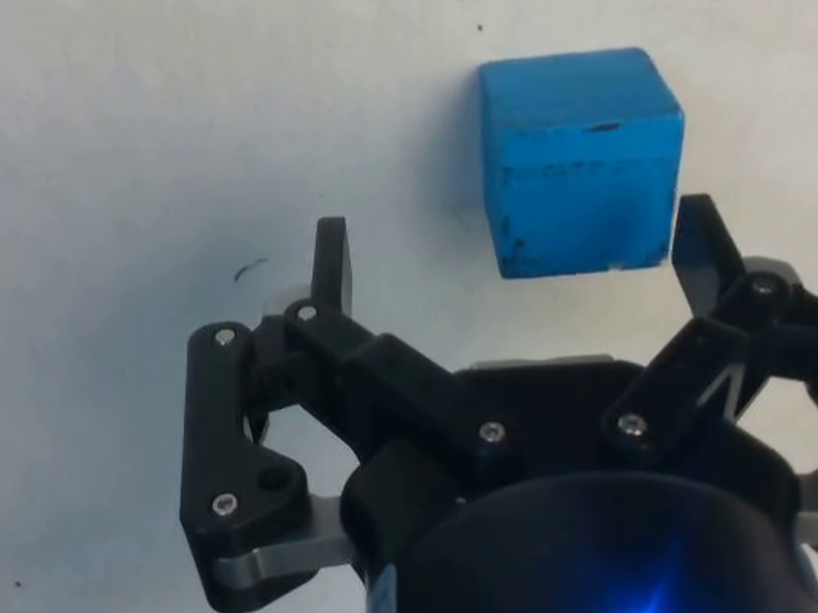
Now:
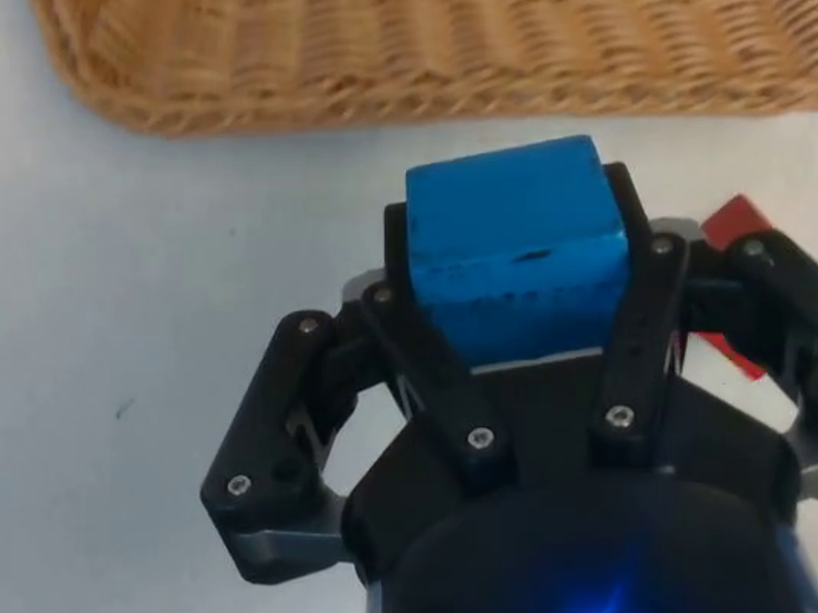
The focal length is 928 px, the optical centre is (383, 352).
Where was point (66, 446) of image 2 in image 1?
[155, 311]
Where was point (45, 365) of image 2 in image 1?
[157, 187]
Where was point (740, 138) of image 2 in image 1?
out of view
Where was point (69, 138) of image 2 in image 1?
out of view
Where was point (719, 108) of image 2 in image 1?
out of view
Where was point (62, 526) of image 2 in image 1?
[118, 420]
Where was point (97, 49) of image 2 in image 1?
out of view
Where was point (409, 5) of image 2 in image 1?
out of view
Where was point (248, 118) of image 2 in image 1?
out of view
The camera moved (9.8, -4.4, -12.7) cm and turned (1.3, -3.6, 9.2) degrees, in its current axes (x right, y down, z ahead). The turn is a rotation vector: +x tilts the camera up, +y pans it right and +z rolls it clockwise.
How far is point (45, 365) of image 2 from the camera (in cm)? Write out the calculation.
In image 1: (157, 187)
Lens distortion: small
Without the rotation = (157, 187) rotated by (-1.3, 3.6, -9.2) degrees = (197, 244)
Disparity in x = 197 - 45 = 152 px
Pixels from centre = 197 - 383 = -186 px
Depth = (focal length * move right - pixels from centre * move ahead) / disparity = (928 * 9.8 - (-186) * (-12.7)) / 152 = (9094.4 - 2362.2) / 152 = 6732.2 / 152 = 44.3 cm
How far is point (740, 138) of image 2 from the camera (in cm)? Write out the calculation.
In image 1: out of view, so can't triangulate
Depth by eye ≈ 39.7 cm
